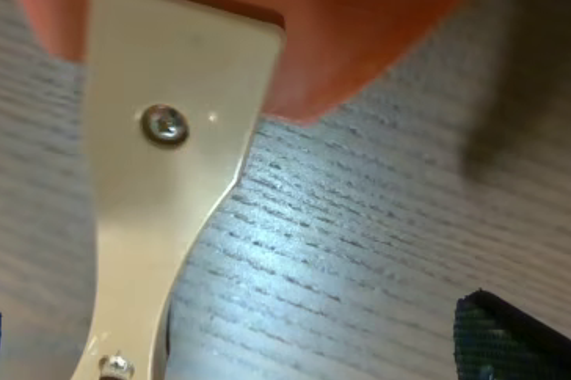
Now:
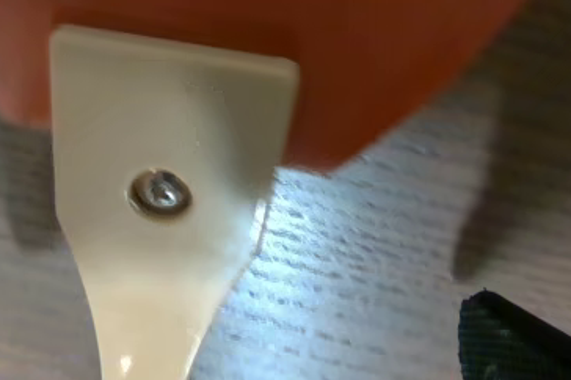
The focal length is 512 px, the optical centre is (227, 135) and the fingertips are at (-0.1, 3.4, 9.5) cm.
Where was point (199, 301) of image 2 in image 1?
[181, 235]
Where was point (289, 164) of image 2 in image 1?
[269, 114]
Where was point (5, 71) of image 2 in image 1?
[51, 16]
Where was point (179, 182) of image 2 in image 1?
[180, 118]
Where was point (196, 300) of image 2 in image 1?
[179, 234]
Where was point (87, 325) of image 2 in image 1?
[89, 247]
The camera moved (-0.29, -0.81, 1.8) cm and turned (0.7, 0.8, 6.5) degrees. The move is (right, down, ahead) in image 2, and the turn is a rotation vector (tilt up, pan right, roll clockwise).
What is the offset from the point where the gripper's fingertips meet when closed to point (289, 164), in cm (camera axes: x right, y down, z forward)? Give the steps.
Match in image 1: (269, 114)
Lens distortion: small
Corrected for the turn = (269, 114) rotated by (-0.7, -0.8, -6.5) degrees = (260, 116)
Disparity in y = 116 - 164 = -48 px
Pixels from centre = 116 - 135 = -19 px
Depth = (focal length · move down - pixels from centre · move ahead) / disparity = (512 · (-0.81) - (-19) · 1.8) / (-48) = (-414.72 - (-34.2)) / (-48) = -380.52 / (-48) = 7.9 cm
Right of the camera = (x - centre x) · depth / focal length = (289 - 227) · 7.9 / 512 = 1.0 cm
Down from the camera = (y - centre y) · depth / focal length = (164 - 135) · 7.9 / 512 = 0.4 cm
Offset = (right, down, depth) - fingertips = (1.0, 0.4, 7.9) - (-0.1, 3.4, 9.5) = (1.1, -3.0, -1.6) cm
If I closed now, would that point be between the fingertips? no
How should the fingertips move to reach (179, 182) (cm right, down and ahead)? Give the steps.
Match in image 1: (180, 118)
Lens distortion: small
Corrected for the turn = (180, 118) rotated by (-0.7, -0.8, -6.5) degrees = (172, 130)
Disparity in y = 130 - 182 = -52 px
Pixels from centre = 130 - 135 = -5 px
Depth = (focal length · move down - pixels from centre · move ahead) / disparity = (512 · (-0.81) - (-5) · 1.8) / (-52) = (-414.72 - (-9)) / (-52) = -405.72 / (-52) = 7.8 cm
Right of the camera = (x - centre x) · depth / focal length = (179 - 227) · 7.8 / 512 = -0.7 cm
Down from the camera = (y - centre y) · depth / focal length = (182 - 135) · 7.8 / 512 = 0.7 cm
Offset = (right, down, depth) - fingertips = (-0.7, 0.7, 7.8) - (-0.1, 3.4, 9.5) = (-0.6, -2.7, -1.7) cm
If I closed now, would that point be between the fingertips? no
